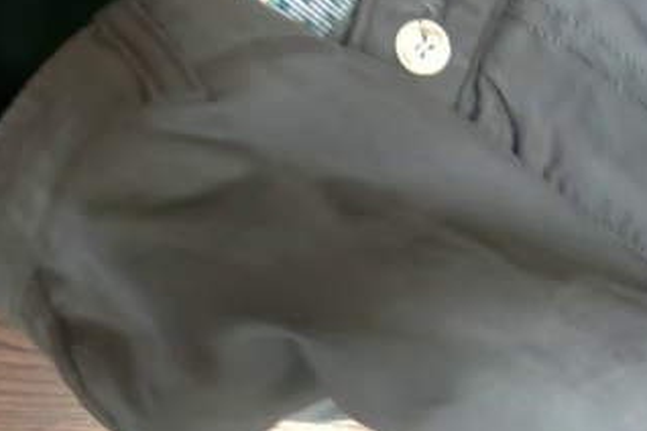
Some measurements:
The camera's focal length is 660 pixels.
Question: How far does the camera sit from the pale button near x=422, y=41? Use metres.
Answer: 0.196

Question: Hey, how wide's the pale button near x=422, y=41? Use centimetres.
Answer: 1.7

